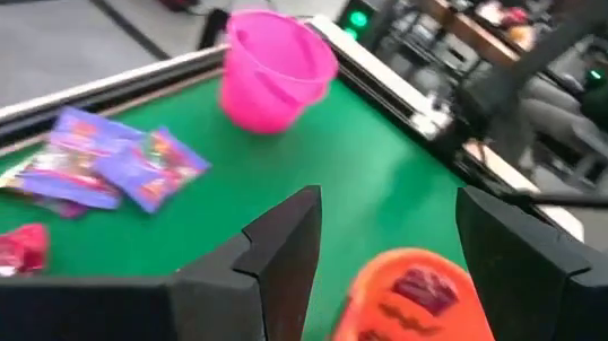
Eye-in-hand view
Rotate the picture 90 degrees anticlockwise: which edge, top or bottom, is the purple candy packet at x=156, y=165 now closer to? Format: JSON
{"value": "bottom"}
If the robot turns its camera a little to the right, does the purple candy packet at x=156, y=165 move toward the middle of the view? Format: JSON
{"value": "no"}
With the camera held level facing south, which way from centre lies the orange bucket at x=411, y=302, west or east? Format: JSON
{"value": "west"}
